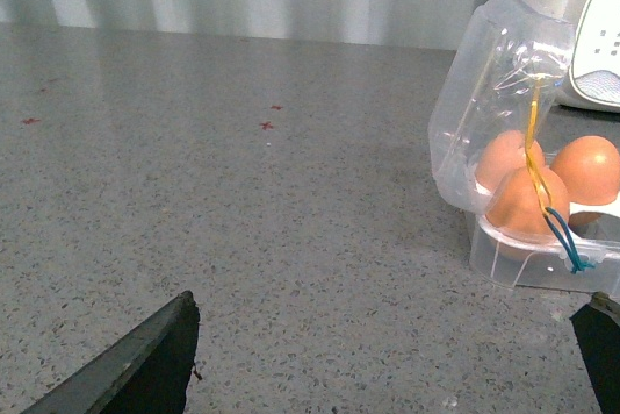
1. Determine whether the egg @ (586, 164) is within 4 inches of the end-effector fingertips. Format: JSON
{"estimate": false}
